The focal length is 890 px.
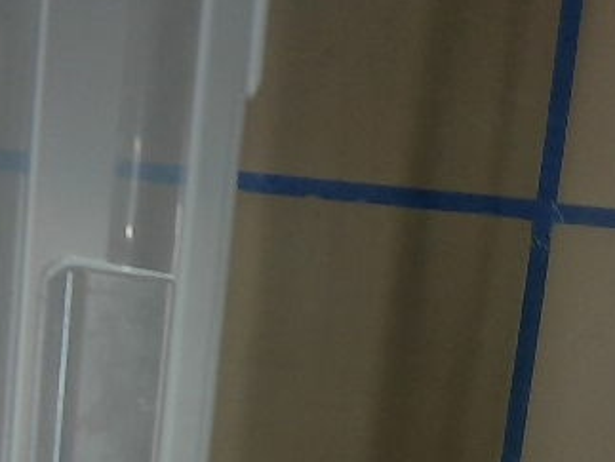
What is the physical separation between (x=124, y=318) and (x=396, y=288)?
13.7cm

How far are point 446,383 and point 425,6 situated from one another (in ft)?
0.604

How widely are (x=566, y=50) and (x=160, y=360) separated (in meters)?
0.250

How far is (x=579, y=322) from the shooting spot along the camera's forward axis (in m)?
0.434

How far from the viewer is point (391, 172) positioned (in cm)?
43.3

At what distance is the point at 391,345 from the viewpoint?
1.448 ft

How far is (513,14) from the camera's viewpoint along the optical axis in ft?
1.384

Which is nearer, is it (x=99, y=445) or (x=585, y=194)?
(x=585, y=194)

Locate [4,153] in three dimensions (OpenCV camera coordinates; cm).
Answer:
(-14.6, -3.7, 44.4)

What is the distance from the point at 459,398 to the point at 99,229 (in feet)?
0.651

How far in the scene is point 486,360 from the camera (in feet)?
1.440

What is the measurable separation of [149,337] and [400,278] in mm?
130

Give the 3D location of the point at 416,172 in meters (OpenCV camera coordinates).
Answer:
(0.053, -0.029, 0.432)

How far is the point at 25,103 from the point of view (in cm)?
44.2

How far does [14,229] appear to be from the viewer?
0.448 m

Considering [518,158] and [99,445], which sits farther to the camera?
[99,445]

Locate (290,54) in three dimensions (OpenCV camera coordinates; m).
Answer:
(-0.008, -0.084, 0.431)

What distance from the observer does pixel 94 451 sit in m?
0.457

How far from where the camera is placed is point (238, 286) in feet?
1.456

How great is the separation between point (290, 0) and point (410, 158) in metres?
0.093
